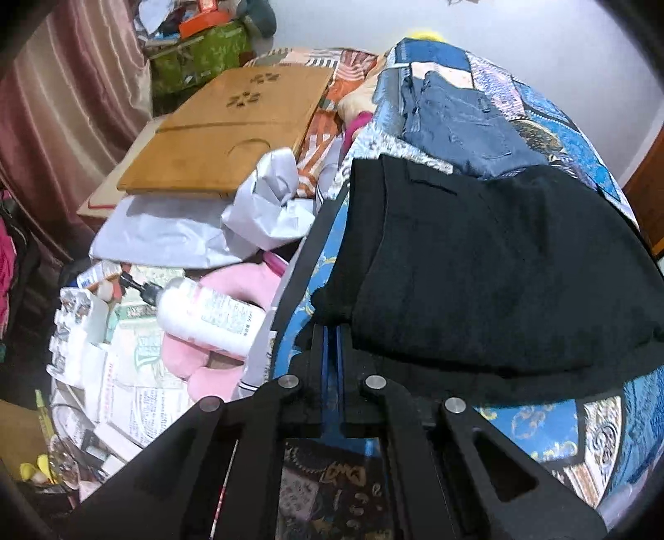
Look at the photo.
Which one is more distant from the lens: pixel <244, 423> or pixel <208, 309>?
pixel <208, 309>
Which has the larger depth value, pixel <365, 274> or pixel <428, 407>?
pixel <365, 274>
quick q: pixel <380, 187> under 40 cm from the cam?
Yes.
the depth at pixel <350, 145>? (in centimetres) Leave out the unit.
31.7
I want to know how far pixel <405, 332> is from the camera. (in centimetres) Leave out the unit.
12.1
How far is pixel <380, 187> away from pixel <365, 274>? (in centimetres) Leave out the unit.
8.3
